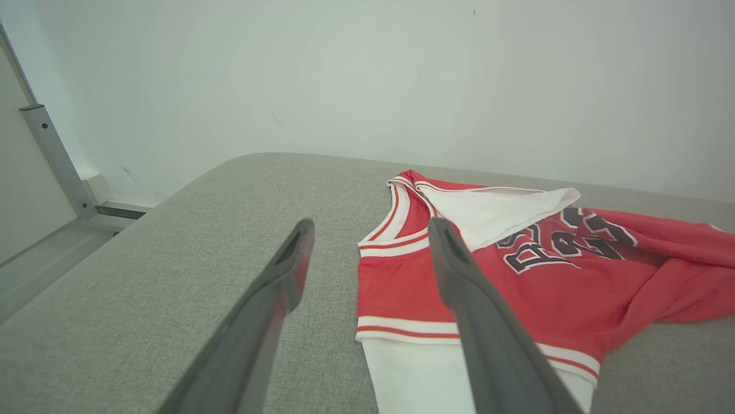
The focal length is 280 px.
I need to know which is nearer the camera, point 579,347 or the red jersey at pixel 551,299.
Point 579,347 is nearer the lens.
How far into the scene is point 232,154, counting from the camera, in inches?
The camera is 28.1 in from point 232,154.
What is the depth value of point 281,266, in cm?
Close to 8.5 cm.
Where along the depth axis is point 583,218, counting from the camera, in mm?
Estimated at 279 mm.
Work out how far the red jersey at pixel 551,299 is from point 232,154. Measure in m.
Approximately 0.735 m.
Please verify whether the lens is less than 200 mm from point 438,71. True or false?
False.
